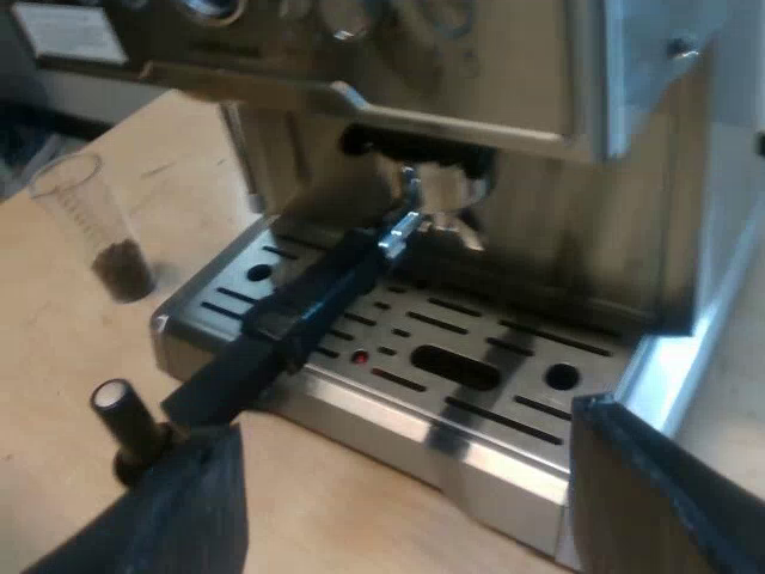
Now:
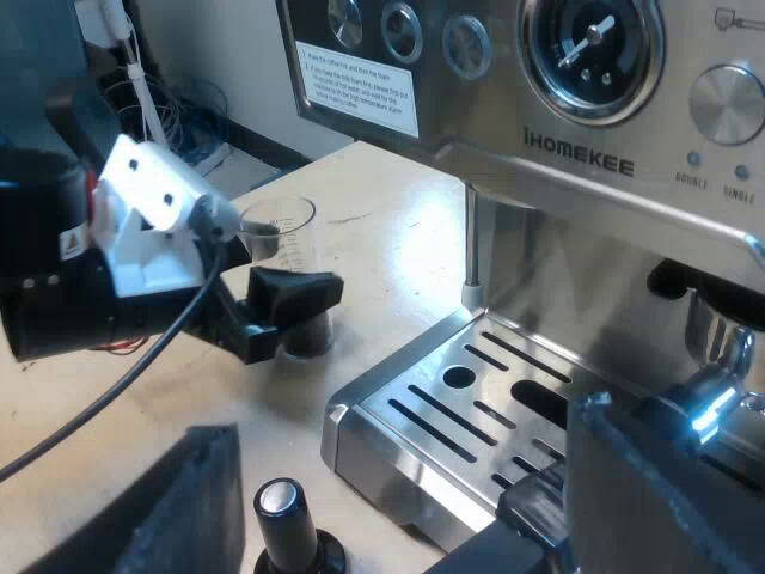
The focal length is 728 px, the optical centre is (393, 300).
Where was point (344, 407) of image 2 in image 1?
[164, 318]
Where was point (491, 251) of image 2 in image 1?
[261, 161]
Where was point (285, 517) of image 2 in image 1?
[119, 408]
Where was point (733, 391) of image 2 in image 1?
[412, 213]
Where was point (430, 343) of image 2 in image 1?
[233, 252]
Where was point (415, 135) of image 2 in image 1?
[121, 62]
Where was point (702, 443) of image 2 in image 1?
[391, 256]
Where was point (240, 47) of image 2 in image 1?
hidden
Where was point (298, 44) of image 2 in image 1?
[15, 7]
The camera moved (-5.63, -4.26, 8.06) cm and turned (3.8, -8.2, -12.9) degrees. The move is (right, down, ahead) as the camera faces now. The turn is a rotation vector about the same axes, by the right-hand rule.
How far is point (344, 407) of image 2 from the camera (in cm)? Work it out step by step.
Same point in image 1: (164, 318)
Lens distortion: small
Without the rotation = (164, 318) rotated by (-3.8, 8.2, 12.9) degrees = (270, 326)
Disparity in y = 326 − 407 = -81 px
Pixels from centre = 326 − 300 = 26 px
Depth = (focal length × move down − pixels from centre × move ahead) / disparity = (728 × (-4.26) − 26 × 8.06) / (-81) = (-3101.28 − 209.56) / (-81) = -3310.84 / (-81) = 40.9 cm
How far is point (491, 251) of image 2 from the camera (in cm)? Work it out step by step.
Same point in image 1: (261, 161)
Lens distortion: small
Without the rotation = (261, 161) rotated by (-3.8, 8.2, 12.9) degrees = (395, 198)
Disparity in x = 395 − 491 = -96 px
Pixels from centre = 395 − 393 = 2 px
Depth = (focal length × move right − pixels from centre × move ahead) / disparity = (728 × (-5.63) − 2 × 8.06) / (-96) = (-4098.64 − 16.12) / (-96) = -4114.76 / (-96) = 42.9 cm
